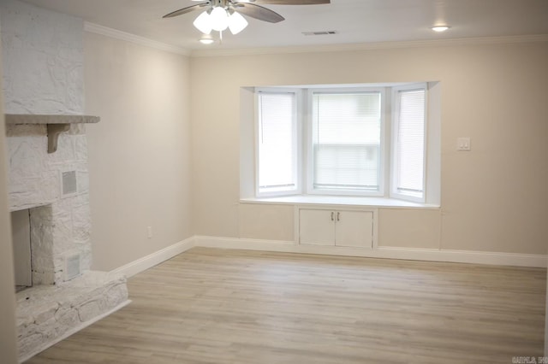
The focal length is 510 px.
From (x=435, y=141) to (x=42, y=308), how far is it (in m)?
4.27

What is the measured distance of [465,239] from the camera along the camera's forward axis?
565 centimetres

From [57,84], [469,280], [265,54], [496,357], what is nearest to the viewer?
[496,357]

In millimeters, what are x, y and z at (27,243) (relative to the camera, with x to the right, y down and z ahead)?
(-1963, 495, 4074)

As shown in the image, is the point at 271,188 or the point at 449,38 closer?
the point at 449,38

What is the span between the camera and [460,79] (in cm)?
554

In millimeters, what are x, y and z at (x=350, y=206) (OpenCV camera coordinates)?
(900, 287, 6000)

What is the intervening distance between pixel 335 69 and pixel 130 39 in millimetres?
2293

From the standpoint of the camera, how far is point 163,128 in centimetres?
577

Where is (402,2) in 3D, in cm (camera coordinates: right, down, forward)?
(96, -135, 384)

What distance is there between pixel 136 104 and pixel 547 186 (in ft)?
14.4

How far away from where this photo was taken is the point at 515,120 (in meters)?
5.41

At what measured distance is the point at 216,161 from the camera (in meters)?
6.36

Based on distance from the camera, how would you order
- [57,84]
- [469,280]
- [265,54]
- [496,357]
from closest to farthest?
[496,357] < [57,84] < [469,280] < [265,54]

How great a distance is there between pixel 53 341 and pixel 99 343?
1.07 ft

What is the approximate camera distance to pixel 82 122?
398cm

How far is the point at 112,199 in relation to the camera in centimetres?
495

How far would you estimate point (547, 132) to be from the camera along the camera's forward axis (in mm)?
5340

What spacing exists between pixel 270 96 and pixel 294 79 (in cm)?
53

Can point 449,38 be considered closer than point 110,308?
No

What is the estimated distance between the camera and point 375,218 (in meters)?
5.91

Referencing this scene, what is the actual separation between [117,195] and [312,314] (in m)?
2.25

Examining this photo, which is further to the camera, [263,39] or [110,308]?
[263,39]
